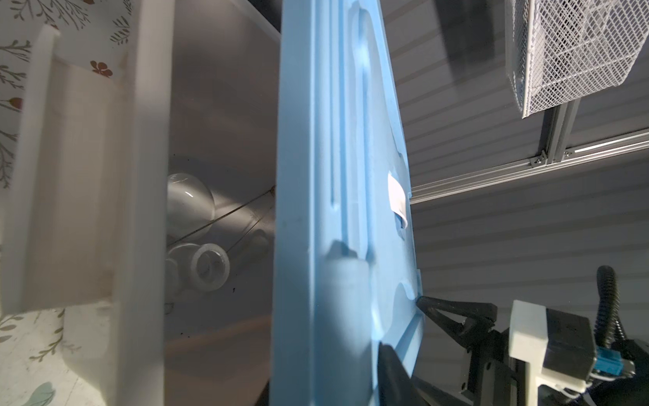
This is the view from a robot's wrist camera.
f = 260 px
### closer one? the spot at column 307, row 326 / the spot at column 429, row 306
the spot at column 307, row 326

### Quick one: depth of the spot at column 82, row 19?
0.251 meters

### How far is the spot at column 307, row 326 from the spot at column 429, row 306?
0.279 meters

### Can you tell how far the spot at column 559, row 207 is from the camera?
0.624 meters

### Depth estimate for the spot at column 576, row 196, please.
0.611 meters

